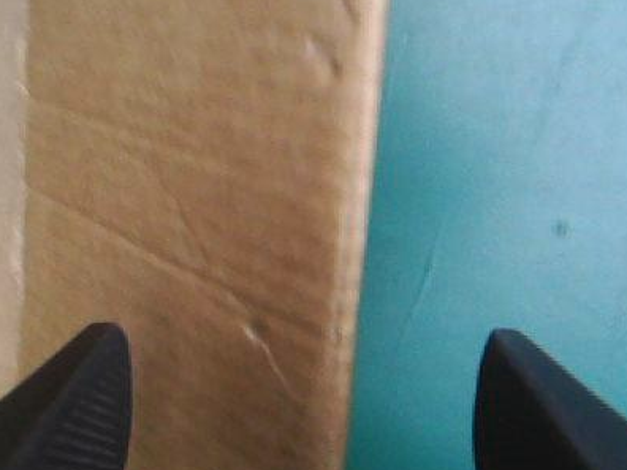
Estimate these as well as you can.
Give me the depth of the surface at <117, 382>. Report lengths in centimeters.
Somewhere near 11.4 centimeters.
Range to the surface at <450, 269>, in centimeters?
Estimated at 21.3 centimeters.
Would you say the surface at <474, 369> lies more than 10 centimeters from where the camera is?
Yes
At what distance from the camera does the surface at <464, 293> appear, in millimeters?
214 millimeters.
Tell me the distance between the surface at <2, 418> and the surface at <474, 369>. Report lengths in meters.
About 0.152 meters, straight-line.
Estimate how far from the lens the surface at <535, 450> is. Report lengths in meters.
Around 0.099 meters.
